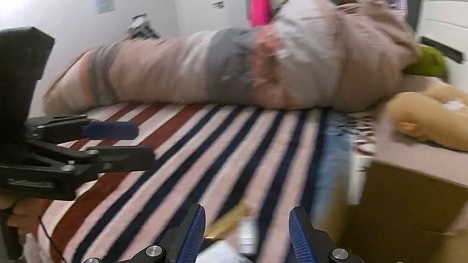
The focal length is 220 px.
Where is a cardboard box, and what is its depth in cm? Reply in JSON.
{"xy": [421, 233], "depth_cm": 17.3}
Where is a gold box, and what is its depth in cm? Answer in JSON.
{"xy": [227, 222], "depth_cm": 33.4}
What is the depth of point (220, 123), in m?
0.625
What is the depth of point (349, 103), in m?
0.588
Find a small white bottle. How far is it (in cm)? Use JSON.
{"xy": [248, 233], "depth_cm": 30.9}
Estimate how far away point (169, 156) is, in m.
0.504
